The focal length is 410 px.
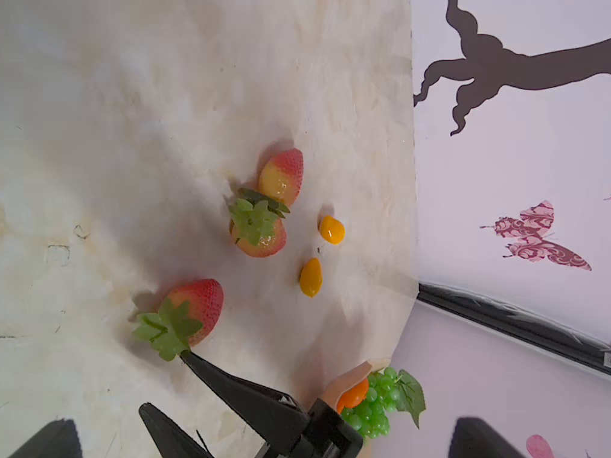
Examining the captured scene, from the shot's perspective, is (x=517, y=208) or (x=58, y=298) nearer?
(x=58, y=298)

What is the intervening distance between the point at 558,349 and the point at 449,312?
224 mm

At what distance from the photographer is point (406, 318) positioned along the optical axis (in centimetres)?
98.8

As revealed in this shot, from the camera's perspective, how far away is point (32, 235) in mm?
177

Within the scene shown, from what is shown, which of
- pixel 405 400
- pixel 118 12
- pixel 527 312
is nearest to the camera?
pixel 118 12

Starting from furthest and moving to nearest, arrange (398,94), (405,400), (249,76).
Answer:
(405,400), (398,94), (249,76)

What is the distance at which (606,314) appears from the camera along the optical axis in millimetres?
882

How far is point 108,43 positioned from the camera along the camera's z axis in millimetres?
186

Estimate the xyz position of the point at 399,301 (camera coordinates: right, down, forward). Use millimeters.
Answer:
(189, 139, 875)

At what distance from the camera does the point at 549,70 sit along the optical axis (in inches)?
22.12

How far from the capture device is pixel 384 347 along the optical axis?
0.858 meters

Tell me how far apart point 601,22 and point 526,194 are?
0.295 m

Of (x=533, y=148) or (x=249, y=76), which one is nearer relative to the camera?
(x=249, y=76)

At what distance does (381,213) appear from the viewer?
62.1 centimetres

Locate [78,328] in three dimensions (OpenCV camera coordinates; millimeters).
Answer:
(-127, 52, 213)

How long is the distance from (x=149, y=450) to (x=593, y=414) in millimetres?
951

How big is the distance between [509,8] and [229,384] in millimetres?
531

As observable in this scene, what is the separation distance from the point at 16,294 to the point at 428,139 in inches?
26.52

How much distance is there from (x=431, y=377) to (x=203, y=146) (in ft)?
2.951

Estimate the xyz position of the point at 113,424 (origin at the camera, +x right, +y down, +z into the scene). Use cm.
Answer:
(-12.6, 12.0, 25.5)

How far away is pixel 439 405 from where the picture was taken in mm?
962

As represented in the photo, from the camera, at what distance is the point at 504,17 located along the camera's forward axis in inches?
20.84

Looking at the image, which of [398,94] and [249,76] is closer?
[249,76]
